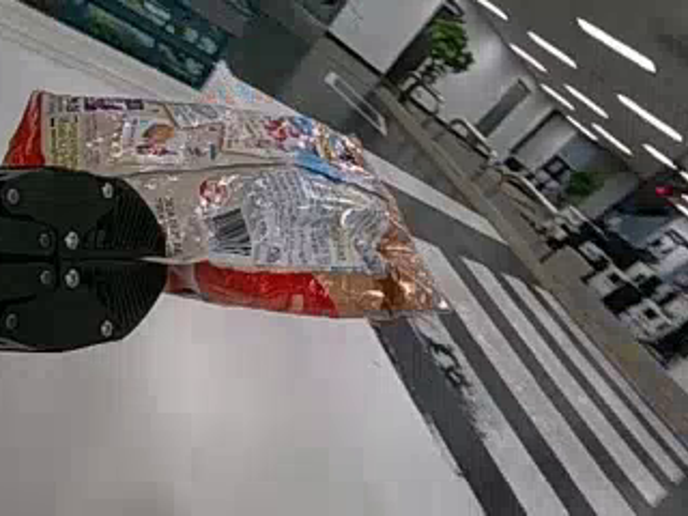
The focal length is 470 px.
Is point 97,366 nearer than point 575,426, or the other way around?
point 97,366

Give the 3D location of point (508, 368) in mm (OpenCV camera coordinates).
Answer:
(1073, 730, 3156)

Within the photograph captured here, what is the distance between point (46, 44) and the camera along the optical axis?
52.4cm

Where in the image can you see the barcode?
(231, 231)

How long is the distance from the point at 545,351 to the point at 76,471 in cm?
428.7

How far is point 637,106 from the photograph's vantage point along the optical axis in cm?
782.2

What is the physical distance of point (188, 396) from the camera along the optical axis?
0.337 m

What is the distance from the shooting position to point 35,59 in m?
0.510

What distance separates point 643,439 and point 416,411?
4.655m

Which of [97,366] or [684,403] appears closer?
[97,366]

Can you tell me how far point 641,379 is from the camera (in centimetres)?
621.9

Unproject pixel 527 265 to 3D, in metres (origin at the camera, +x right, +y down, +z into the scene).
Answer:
(2.416, 0.100, 6.368)

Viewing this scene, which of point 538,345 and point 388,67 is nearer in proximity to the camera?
point 538,345

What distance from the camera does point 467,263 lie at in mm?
4396

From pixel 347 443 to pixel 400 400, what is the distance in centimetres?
12.4

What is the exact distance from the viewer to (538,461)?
98.57 inches

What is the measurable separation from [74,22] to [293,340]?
51.3 centimetres

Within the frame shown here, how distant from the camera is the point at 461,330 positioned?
3072mm
